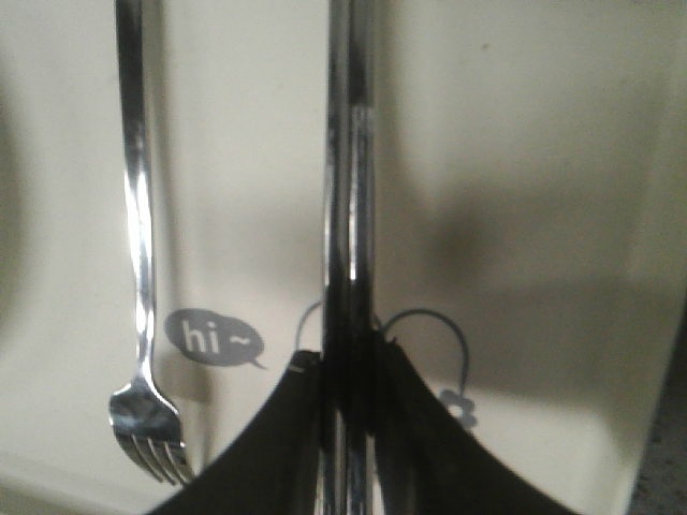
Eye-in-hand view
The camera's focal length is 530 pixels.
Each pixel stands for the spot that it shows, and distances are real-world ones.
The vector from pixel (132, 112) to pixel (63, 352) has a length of 3.4 inches.
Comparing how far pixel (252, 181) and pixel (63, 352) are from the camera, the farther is pixel (63, 352).
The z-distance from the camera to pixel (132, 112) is 5.6 inches.
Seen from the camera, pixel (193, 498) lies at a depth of 2.5 inches.
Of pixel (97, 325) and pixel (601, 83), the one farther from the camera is pixel (97, 325).
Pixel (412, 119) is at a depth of 4.9 inches.
